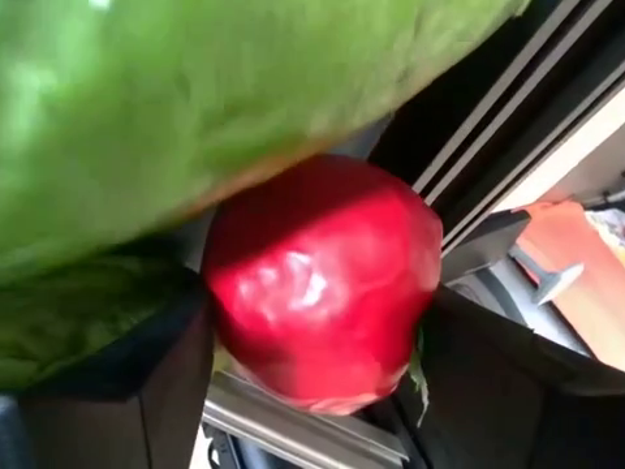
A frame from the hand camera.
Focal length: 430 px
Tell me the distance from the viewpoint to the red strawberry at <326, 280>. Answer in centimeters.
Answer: 8.6
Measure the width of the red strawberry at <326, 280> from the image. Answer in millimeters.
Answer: 51
